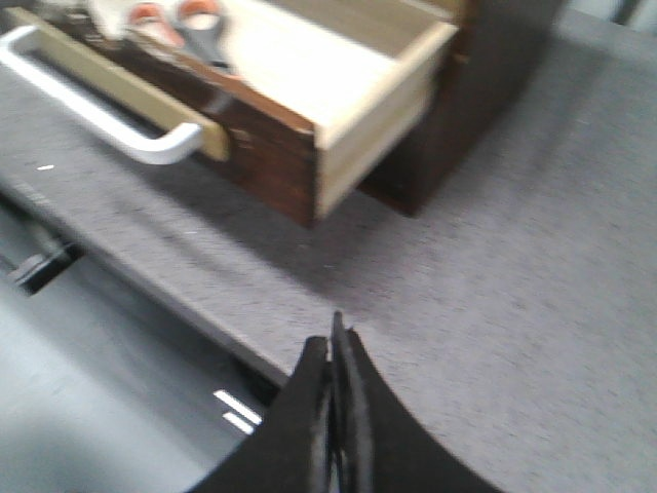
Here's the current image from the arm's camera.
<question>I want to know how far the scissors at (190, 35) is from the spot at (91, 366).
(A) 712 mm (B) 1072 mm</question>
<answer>B</answer>
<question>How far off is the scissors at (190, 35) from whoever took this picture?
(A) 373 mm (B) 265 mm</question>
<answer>A</answer>
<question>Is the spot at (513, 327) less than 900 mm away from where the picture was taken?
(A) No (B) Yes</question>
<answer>B</answer>
